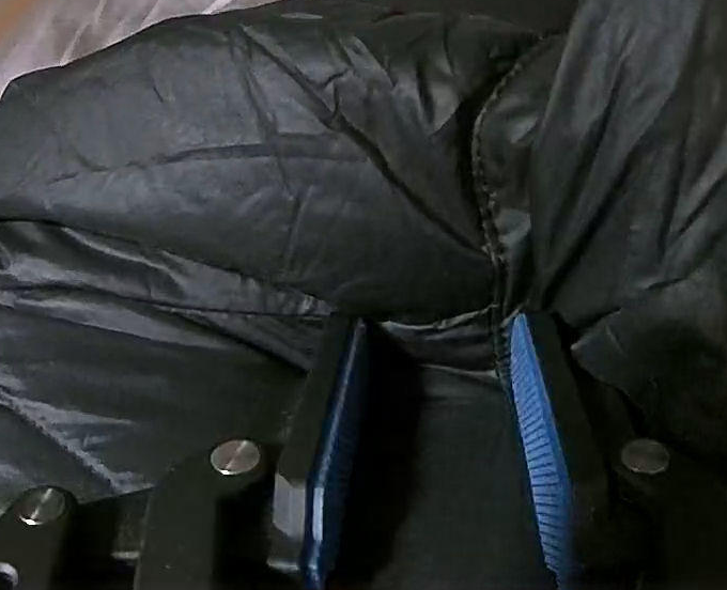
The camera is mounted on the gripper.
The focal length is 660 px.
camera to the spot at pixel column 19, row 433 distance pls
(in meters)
I'd estimate 0.12 meters.
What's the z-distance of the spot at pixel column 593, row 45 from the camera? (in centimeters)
Maybe 9 centimeters.
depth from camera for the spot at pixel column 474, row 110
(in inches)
I'd estimate 4 inches.
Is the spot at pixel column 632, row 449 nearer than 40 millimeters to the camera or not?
No.
